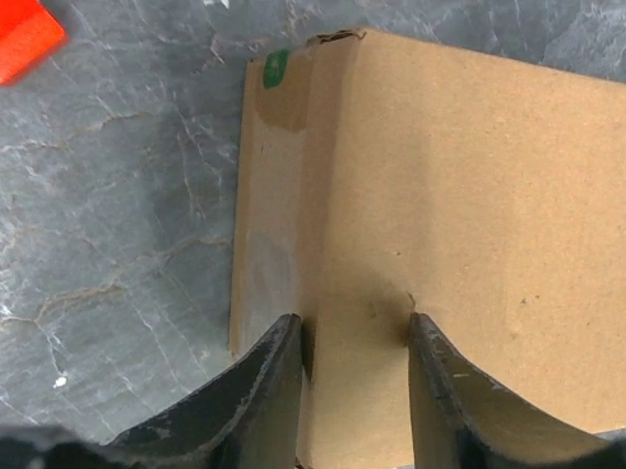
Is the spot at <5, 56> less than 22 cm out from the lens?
Yep.
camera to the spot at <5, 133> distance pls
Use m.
Around 0.190 m.
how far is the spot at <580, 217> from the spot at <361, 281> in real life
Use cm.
Around 7.2 cm.
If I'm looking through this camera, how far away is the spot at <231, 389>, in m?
Around 0.094 m.
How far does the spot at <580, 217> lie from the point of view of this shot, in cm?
Around 15.8 cm.
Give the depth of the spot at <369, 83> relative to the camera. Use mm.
Around 130 mm.
